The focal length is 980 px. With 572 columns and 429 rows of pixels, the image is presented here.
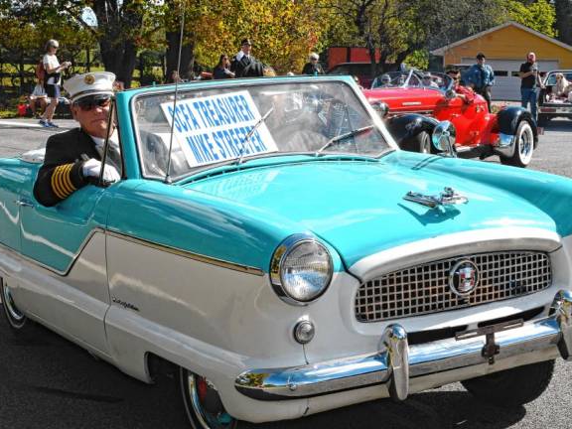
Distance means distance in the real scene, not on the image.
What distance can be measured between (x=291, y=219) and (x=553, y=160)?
40.0 ft

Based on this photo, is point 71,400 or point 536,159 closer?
point 71,400

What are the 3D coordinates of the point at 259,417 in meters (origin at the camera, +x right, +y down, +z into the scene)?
(-0.09, 0.71, 3.43)

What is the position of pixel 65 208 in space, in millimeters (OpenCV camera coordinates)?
(-1055, -31, 4648)

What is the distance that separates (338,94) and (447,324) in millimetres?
1990

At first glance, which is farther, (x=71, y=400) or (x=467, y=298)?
(x=71, y=400)

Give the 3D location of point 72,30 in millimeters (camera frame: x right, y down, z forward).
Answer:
(-7245, -6266, 33101)

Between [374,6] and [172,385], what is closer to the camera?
[172,385]

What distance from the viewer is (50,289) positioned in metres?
4.75

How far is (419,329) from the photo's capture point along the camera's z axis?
3.68 meters

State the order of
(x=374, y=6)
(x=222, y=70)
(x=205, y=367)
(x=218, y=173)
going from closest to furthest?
(x=205, y=367)
(x=218, y=173)
(x=222, y=70)
(x=374, y=6)

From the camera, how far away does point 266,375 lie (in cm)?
339

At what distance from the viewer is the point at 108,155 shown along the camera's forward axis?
15.8ft

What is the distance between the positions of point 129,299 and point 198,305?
52cm

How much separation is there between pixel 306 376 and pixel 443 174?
180cm

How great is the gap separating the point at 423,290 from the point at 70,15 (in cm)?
3189

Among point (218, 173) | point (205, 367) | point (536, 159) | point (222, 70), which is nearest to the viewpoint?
point (205, 367)

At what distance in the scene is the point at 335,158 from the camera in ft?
16.3

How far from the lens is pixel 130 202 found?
417 centimetres

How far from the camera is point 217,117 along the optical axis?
4.76 metres

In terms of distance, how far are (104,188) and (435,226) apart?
157 centimetres

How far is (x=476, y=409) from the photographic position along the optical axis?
4.52 meters

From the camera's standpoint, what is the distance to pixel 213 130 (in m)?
4.70
